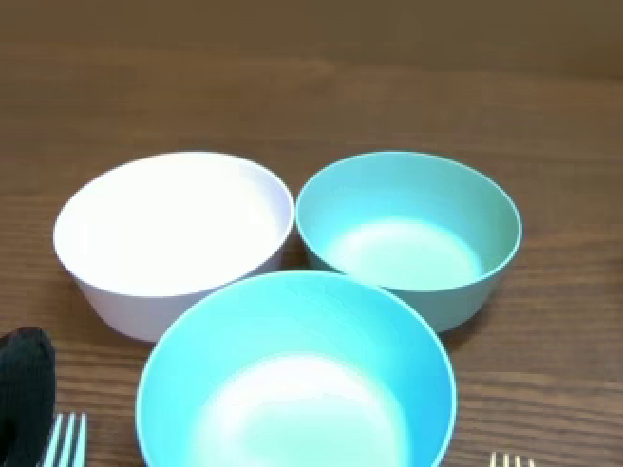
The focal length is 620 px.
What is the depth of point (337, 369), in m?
0.286
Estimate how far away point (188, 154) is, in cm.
36.2
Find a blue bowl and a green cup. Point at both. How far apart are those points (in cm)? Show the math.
Blue bowl: pixel (295, 390), depth ≈ 27.8 cm
Green cup: pixel (409, 223), depth ≈ 38.6 cm
Difference across the image ≈ 8.6 cm
Depth difference = 38.6 - 27.8 = 10.8 cm
Distance = √(difference across the image² + depth difference²) = √(8.6² + 10.8²) = 13.8 cm
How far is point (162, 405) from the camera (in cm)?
23.7
